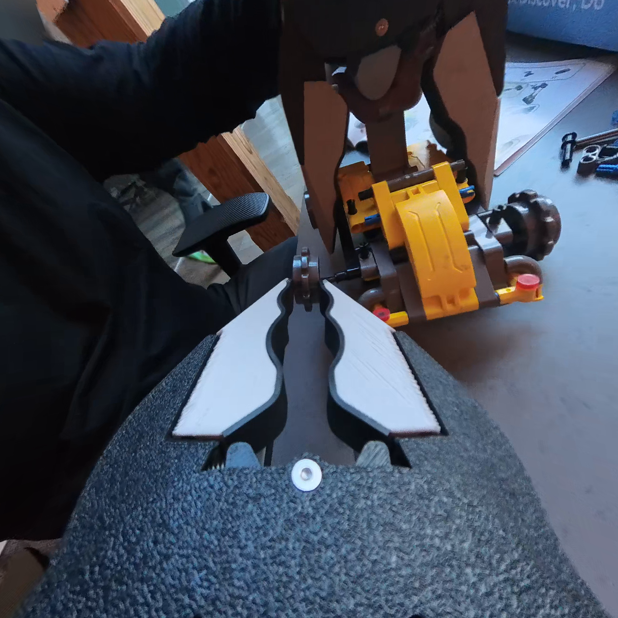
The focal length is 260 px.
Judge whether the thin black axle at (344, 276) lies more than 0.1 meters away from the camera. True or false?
True
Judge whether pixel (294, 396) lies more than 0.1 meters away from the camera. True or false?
True
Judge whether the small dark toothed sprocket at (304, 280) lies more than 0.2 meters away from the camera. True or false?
False
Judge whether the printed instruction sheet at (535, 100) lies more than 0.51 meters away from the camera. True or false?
False
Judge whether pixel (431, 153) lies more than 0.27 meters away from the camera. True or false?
False
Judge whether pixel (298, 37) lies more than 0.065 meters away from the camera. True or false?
True
